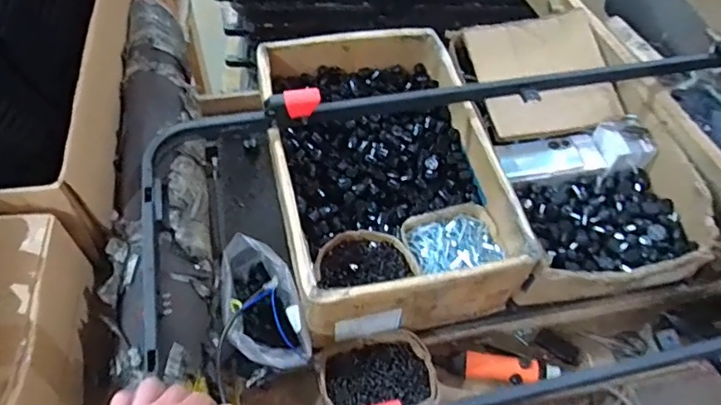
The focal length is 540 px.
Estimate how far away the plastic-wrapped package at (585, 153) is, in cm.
101.9
